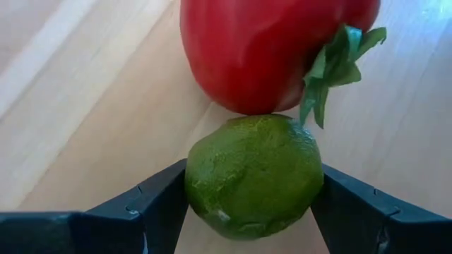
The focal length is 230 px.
Q: I need to point straight at the red tomato @ (275, 50). How much left/right, how much up/down?
A) right 0 centimetres and down 5 centimetres
B) right 0 centimetres and up 5 centimetres
A: B)
Q: The distance from the gripper fingertips to the small round green fruit @ (253, 176) is what?
A) 2 centimetres
B) 4 centimetres
A: B)
Q: What's the camera depth reading for the red tomato @ (275, 50)?
A) 15 centimetres
B) 32 centimetres
C) 7 centimetres
A: C)
